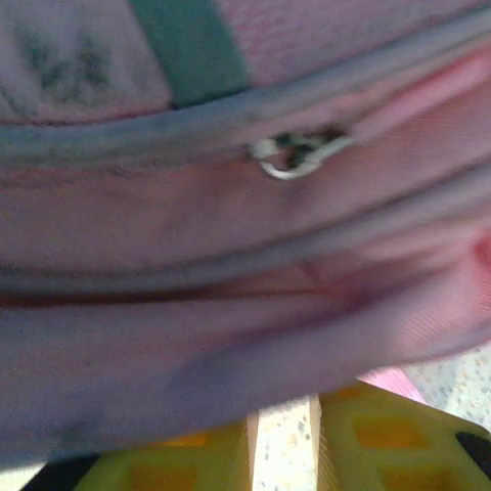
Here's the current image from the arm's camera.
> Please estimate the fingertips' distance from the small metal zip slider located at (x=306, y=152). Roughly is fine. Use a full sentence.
The distance separating the small metal zip slider located at (x=306, y=152) from the fingertips is 6 centimetres.
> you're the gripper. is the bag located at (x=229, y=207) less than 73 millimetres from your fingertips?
yep
